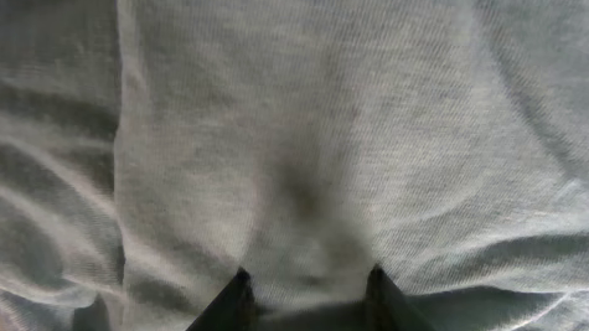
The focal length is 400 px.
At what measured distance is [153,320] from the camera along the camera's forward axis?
9.2 centimetres

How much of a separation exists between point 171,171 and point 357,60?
0.04 meters

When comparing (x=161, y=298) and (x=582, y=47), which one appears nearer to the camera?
(x=582, y=47)

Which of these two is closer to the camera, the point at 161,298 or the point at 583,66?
the point at 583,66

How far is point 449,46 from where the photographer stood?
0.201 ft

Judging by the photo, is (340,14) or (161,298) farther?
(161,298)

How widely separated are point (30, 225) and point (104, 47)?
4.1cm

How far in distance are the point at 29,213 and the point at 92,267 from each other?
1.7 cm

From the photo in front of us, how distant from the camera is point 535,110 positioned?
6.6 centimetres

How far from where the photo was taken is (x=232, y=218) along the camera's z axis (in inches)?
3.13

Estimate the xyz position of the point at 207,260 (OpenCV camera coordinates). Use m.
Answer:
(-0.018, 0.019, 0.084)

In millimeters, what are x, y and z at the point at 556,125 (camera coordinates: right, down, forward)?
(45, -7, 67)

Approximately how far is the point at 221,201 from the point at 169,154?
13 mm

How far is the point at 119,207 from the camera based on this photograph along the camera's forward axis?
0.08 metres

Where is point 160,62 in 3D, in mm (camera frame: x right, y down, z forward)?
(-22, -17, 66)

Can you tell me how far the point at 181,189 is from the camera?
0.08 metres

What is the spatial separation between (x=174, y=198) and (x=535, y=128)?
6.6cm

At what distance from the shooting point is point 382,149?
2.75 inches

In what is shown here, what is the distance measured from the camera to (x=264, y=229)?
8.0cm

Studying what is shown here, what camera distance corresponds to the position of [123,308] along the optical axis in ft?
0.31
